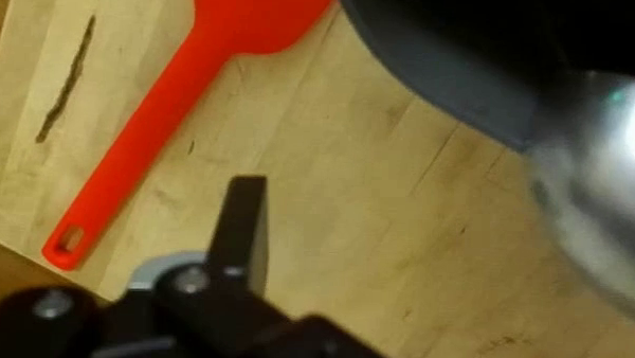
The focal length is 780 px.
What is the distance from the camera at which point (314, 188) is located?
0.373m

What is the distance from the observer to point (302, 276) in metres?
0.404

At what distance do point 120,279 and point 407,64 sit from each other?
0.307m

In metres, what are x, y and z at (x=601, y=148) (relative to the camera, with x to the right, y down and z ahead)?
(0.057, -0.006, 0.154)

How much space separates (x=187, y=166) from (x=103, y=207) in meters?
0.054

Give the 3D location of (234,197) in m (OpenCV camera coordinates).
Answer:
(-0.016, 0.003, 0.146)

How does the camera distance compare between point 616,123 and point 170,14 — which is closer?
point 616,123

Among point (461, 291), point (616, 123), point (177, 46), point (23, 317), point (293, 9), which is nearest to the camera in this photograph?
point (23, 317)

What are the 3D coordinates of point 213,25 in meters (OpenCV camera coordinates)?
(-0.045, -0.067, 0.334)

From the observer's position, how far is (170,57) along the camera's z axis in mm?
354

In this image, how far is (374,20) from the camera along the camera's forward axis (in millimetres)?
163

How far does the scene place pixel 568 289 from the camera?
0.370m

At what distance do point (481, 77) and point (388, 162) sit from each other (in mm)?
184

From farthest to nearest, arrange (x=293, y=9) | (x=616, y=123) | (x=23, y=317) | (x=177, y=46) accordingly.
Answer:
(x=177, y=46), (x=293, y=9), (x=616, y=123), (x=23, y=317)

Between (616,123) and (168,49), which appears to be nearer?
(616,123)

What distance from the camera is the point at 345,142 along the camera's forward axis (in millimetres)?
357

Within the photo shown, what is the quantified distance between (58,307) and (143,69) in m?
0.265

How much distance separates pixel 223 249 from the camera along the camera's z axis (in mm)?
129

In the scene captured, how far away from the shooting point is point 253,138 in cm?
36.7

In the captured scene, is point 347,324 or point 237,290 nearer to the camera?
point 237,290

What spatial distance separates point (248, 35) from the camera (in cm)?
33.4

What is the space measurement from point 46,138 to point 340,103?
0.155 metres

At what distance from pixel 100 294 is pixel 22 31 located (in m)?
0.157
